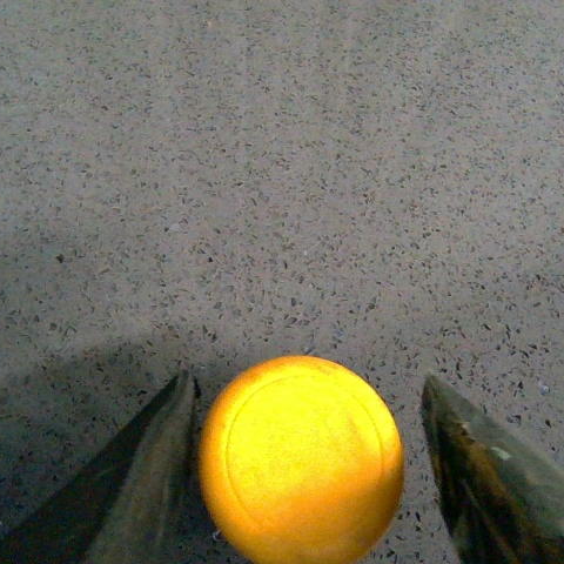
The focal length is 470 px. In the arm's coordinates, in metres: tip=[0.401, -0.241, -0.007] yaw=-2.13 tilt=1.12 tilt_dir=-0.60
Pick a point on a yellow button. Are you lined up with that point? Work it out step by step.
Yellow button: pixel (301, 458)
Where the gripper would land if it went straight down: (303, 387)
Error right in the image ≈ -0.004 m
Error up in the image ≈ -0.019 m
Image right, in the arm's axes = (cos(yaw), sin(yaw)) = (cos(-2.13), sin(-2.13)) = (-0.531, -0.848)
Image up, in the arm's axes = (-sin(yaw), cos(yaw)) = (0.848, -0.531)
Move = error right * image right + error up * image up = -0.004 * (-0.531, -0.848) + (-0.019) * (0.848, -0.531) = (-0.014, 0.013) m
Goal = tip + move = (0.401, -0.241) + (-0.014, 0.013) = (0.387, -0.228) m
Distance to move = sqrt((-0.014)^2 + 0.013^2) = 0.019 m
Lined up (within 0.02 m)? 0.019 < 0.02, so yes
